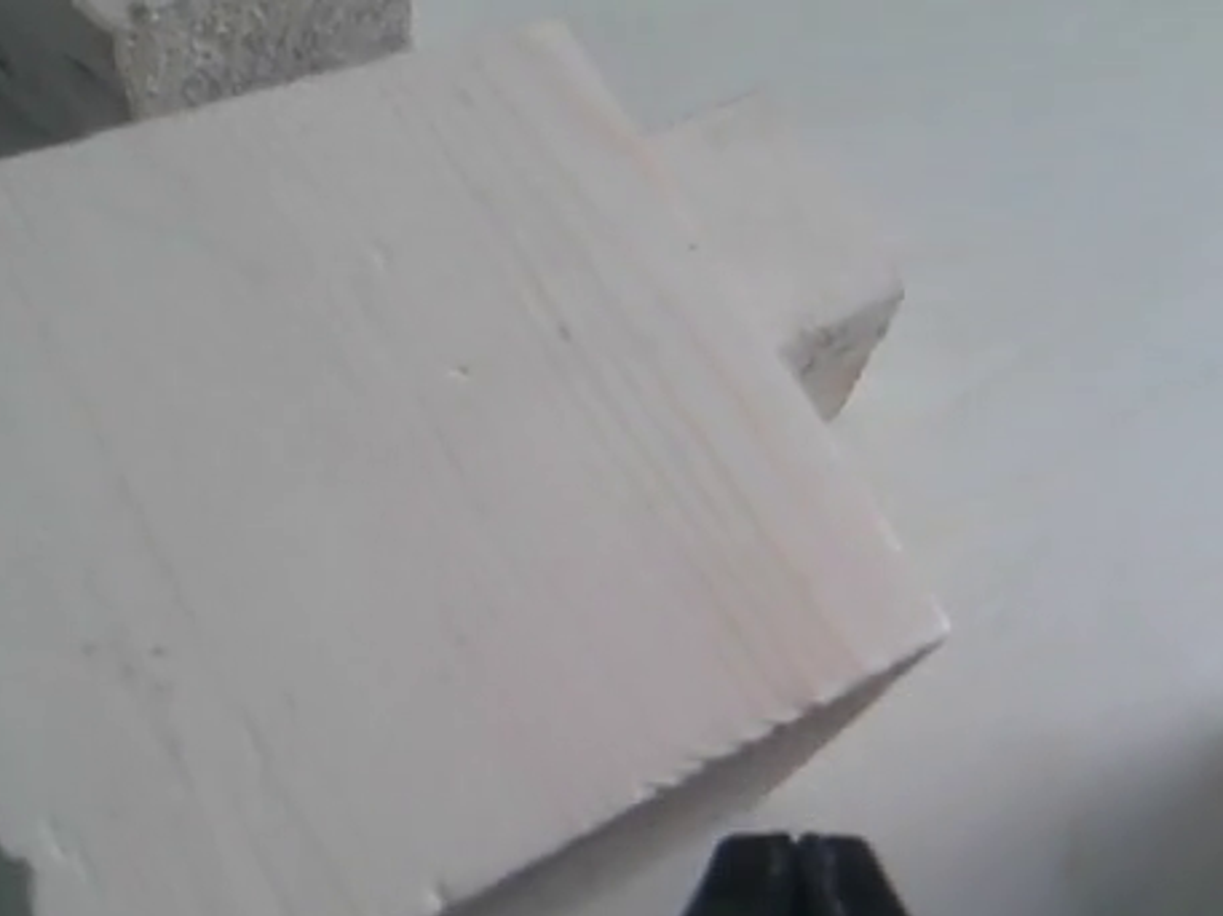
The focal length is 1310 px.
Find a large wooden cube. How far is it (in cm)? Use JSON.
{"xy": [400, 512], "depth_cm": 11.6}
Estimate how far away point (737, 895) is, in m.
0.102
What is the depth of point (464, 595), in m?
0.115
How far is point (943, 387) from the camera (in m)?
0.232
